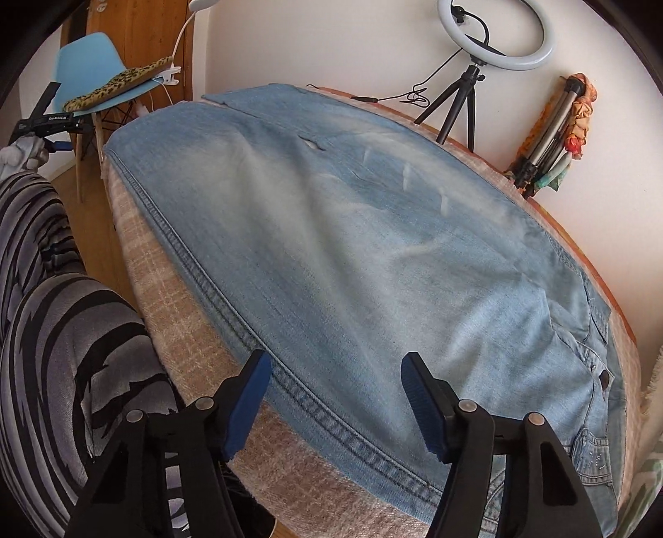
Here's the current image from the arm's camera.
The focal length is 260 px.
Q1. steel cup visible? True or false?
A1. False

Q2. the depth at the light-blue denim pants at (352, 256)? [inches]
A2. 6.7 inches

Q3. What distance separates the spot at (286, 497) from the camera? [inches]
A3. 3.6 inches

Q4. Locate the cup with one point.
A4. The camera can't see the cup from here.

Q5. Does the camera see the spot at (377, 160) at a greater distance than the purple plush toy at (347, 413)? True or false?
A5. I can't tell, because I don't see any purple plush toy.

Q6. Need to know the nearer one: the spot at (228, 431) or the spot at (370, 163).
A6. The spot at (228, 431)

